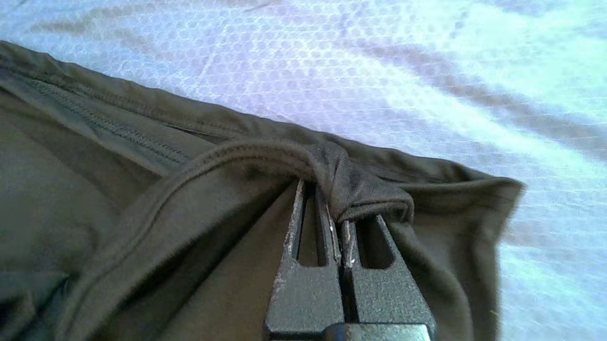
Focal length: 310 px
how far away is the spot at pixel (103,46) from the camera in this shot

199 millimeters

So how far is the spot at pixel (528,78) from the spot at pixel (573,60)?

27 millimeters

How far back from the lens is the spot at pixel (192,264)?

138 millimeters

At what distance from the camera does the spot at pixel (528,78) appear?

169 millimeters

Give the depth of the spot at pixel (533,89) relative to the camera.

167 millimeters

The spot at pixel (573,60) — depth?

168 millimeters

